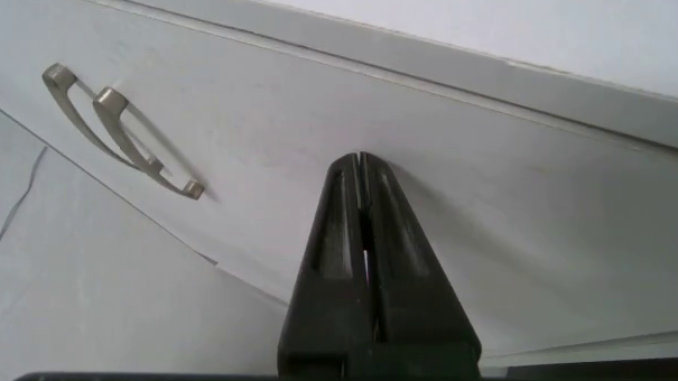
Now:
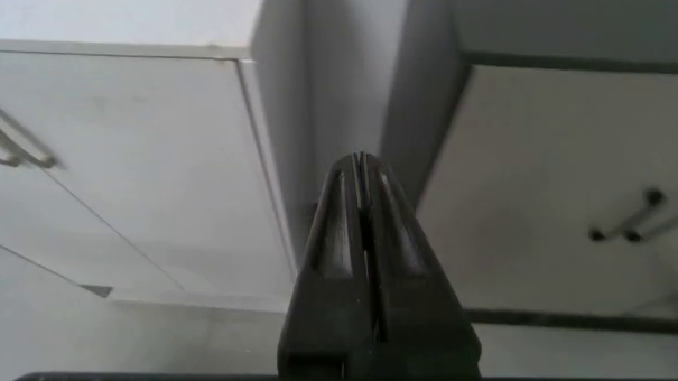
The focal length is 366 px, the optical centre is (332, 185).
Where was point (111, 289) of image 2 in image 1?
[233, 273]
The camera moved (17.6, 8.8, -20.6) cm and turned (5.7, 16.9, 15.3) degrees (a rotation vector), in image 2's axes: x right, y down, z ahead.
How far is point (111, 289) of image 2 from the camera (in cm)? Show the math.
Match in image 1: (233, 273)
Lens distortion: small
Corrected for the turn = (233, 273) rotated by (-5.7, -16.9, -15.3) degrees = (137, 370)
Shift in y = 370 − 289 = 81 px
Pixels from centre = 370 − 185 = 185 px
Depth = (focal length × move down − pixels from centre × move ahead) / shift = (366 × 8.8 − 185 × (-20.6)) / 81 = (3220.8 − (-3811)) / 81 = 7031.8 / 81 = 86.8 cm
